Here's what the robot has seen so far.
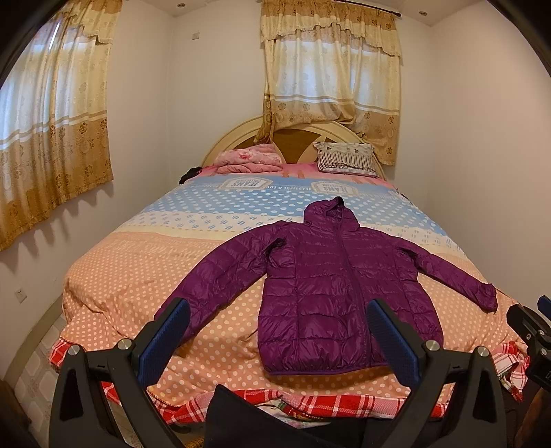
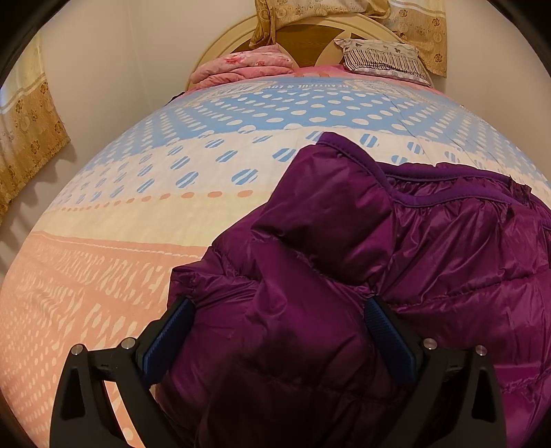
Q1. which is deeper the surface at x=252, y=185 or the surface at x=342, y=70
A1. the surface at x=342, y=70

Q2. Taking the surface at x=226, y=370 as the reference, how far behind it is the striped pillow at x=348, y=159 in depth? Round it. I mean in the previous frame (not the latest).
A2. ~136 cm

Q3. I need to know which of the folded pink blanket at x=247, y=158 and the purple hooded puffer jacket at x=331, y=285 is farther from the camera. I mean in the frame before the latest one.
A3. the folded pink blanket

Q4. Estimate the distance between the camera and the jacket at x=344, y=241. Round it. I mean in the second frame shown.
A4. ~11 cm

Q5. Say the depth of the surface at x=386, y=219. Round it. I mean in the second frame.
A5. ~11 cm

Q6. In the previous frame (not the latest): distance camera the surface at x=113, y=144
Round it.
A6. ~124 cm

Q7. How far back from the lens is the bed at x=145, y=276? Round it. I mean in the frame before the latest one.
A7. ~50 cm

